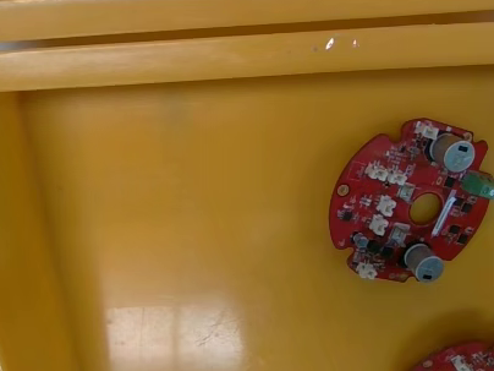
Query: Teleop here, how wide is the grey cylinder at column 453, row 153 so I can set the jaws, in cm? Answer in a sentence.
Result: A gripper closing on the grey cylinder at column 453, row 153 needs an opening of about 2.0 centimetres.
